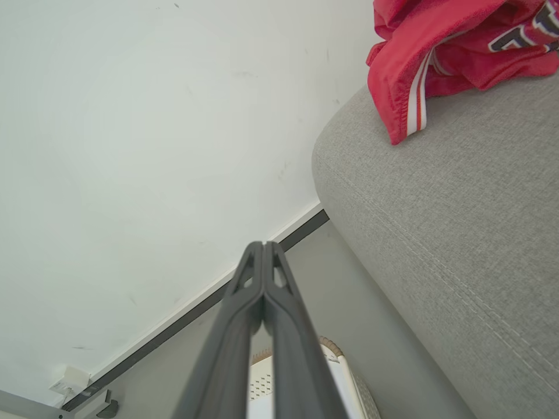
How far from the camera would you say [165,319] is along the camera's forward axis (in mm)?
852

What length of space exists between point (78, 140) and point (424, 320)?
684mm

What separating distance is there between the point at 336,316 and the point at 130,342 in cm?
70.3

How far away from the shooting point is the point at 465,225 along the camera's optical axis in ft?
0.65

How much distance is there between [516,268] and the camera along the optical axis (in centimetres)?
16.2

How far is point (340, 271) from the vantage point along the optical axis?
67.6 cm

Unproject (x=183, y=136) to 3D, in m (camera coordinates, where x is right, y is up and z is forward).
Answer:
(-0.212, 0.160, 0.624)

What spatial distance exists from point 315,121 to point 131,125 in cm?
40.4

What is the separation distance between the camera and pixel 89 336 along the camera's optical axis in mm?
818

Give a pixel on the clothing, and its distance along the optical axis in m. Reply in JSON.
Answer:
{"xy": [448, 52], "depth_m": 0.245}

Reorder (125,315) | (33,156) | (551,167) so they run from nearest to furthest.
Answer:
(551,167) < (33,156) < (125,315)

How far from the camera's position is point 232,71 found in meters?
0.59

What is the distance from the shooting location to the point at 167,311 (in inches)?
33.13

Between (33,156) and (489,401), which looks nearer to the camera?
(489,401)

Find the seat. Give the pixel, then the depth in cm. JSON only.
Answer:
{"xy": [476, 233], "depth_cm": 18.9}

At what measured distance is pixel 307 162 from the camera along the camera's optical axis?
2.364 feet

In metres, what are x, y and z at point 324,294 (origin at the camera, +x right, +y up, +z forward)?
(0.104, -0.201, 0.659)

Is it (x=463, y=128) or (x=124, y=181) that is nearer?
(x=463, y=128)

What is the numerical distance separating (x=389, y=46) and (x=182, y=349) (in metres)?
0.89
